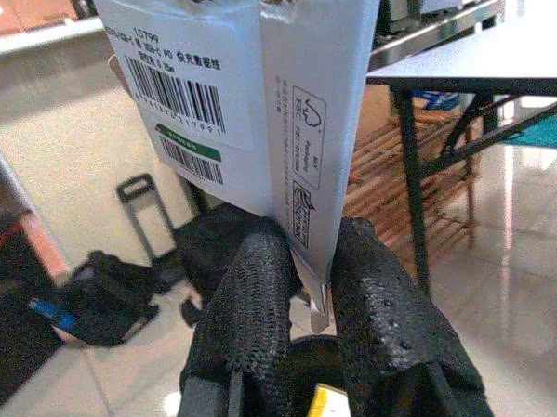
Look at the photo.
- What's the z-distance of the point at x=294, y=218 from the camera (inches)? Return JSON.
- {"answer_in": 3.4}
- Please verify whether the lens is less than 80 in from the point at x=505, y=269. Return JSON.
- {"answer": true}
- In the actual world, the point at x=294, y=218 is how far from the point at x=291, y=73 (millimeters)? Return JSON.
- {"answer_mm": 35}
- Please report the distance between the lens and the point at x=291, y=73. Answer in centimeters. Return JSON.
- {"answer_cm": 6.3}
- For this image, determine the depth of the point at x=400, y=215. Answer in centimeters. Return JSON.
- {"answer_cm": 100.6}
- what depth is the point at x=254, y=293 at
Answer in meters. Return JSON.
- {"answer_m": 0.066}
